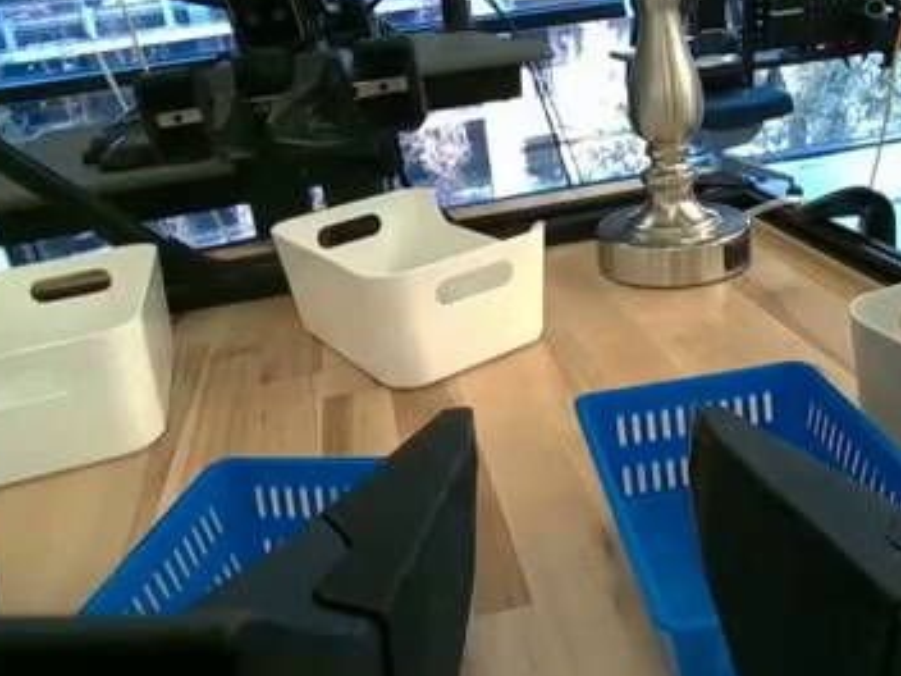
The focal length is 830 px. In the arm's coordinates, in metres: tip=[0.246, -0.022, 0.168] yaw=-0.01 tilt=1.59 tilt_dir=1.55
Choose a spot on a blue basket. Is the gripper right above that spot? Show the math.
Blue basket: pixel (784, 398)
Where the gripper would land: below the image
Offset right in the image ≈ 0.106 m
Offset up in the image ≈ 0.254 m
Image right, in the arm's axes = (cos(yaw), sin(yaw)) = (cos(-0.01), sin(-0.01)) = (1.000, -0.010)
Image up, in the arm's axes = (-sin(yaw), cos(yaw)) = (0.010, 1.000)
Move = offset right × image right + offset up × image up = 0.106 × (1.000, -0.010) + 0.254 × (0.010, 1.000) = (0.109, 0.253) m
Target = tip + move = (0.246, -0.022) + (0.109, 0.253) = (0.355, 0.231) m
Distance to move = √(0.109² + 0.253²) = 0.275 m
Lined up (within 0.02 m)? 0.275 ≥ 0.02, so no
